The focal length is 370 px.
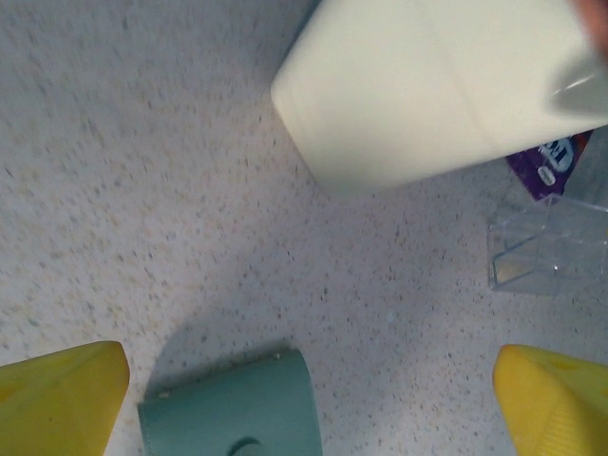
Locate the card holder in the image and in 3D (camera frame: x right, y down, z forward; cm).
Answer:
[233, 409], at (-4.3, 11.0, 22.1)

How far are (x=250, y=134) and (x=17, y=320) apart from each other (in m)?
0.183

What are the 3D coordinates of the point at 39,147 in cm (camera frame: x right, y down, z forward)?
(-15.6, -4.7, 21.6)

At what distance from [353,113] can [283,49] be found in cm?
12.1

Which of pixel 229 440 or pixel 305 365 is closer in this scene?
pixel 229 440

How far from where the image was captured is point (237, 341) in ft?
0.819

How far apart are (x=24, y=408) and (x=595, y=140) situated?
609mm

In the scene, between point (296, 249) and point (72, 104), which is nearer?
point (72, 104)

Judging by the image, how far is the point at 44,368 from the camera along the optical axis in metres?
0.075

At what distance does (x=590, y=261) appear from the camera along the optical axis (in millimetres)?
435

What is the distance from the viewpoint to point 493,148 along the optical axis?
0.163 m

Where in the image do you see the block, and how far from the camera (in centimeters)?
(438,85), 16.0 centimeters

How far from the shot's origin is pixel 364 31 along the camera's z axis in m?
0.177

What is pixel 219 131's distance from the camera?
10.40 inches

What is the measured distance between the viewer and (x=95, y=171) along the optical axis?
227 millimetres

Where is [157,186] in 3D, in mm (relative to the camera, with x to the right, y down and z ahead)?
(-96, -27, 241)

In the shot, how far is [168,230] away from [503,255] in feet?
1.049

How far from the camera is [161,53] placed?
0.254m

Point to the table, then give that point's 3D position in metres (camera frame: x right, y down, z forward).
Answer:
(114, 172), at (-0.119, -0.035, 0.231)

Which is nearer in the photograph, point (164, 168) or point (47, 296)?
point (47, 296)
